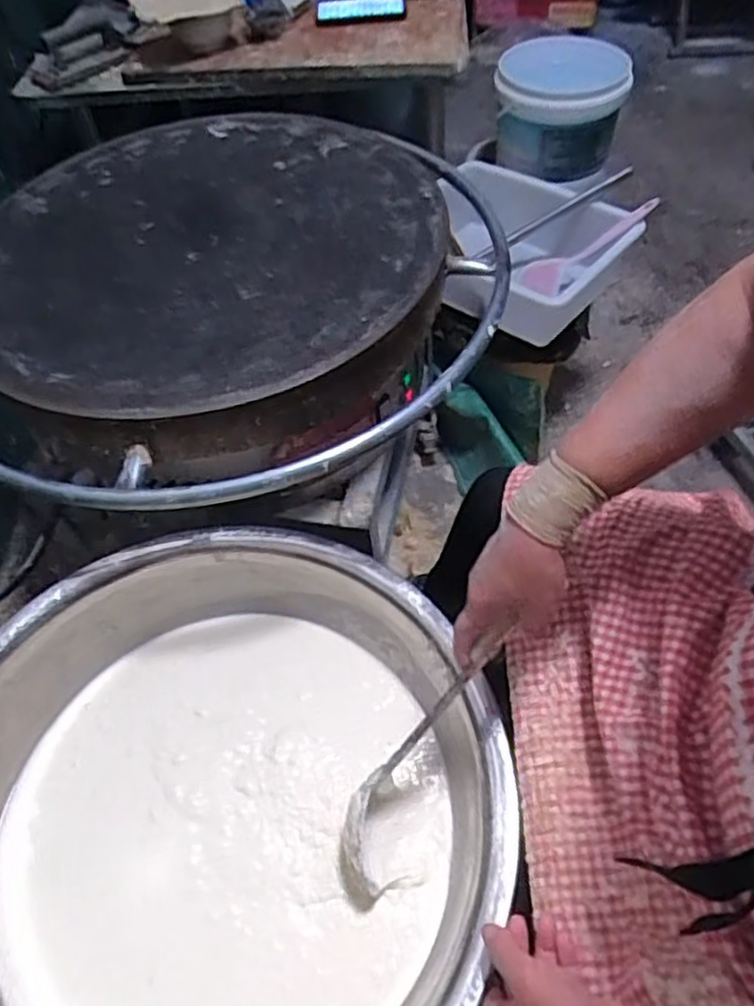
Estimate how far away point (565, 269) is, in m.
1.09
